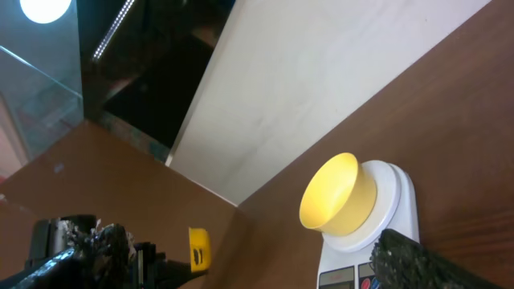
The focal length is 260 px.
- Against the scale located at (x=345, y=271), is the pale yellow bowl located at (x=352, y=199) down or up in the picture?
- up
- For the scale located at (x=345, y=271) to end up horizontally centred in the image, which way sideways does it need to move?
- left
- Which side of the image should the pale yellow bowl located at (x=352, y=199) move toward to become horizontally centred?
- left
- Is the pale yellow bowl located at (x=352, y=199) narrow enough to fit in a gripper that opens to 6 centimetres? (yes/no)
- no
